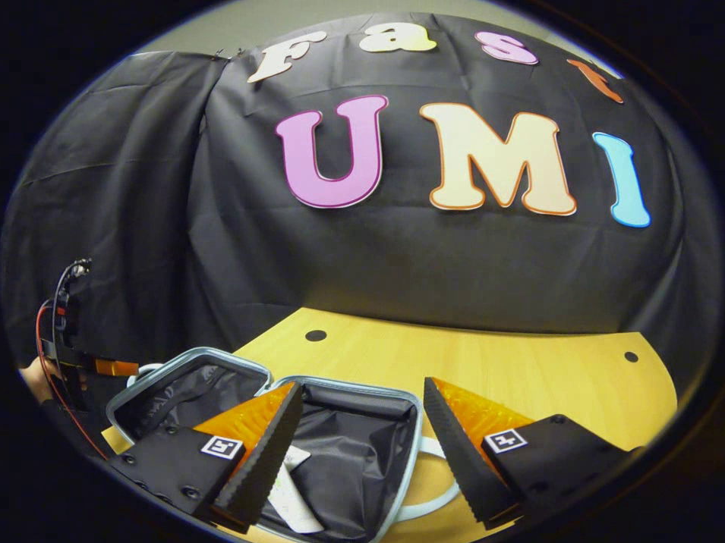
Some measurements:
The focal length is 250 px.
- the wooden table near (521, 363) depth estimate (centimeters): 40.7
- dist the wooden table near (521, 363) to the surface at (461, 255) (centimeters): 31.1
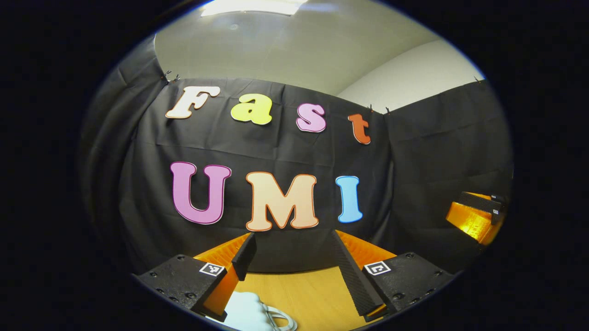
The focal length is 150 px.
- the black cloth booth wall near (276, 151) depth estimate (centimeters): 71.2
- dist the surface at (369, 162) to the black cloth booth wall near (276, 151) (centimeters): 59.3
